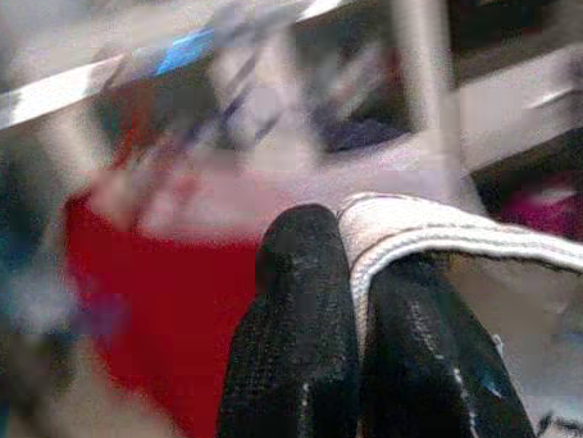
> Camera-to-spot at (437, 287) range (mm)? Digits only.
67
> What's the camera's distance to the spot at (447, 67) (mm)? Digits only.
1009
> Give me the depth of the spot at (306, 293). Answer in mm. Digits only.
66
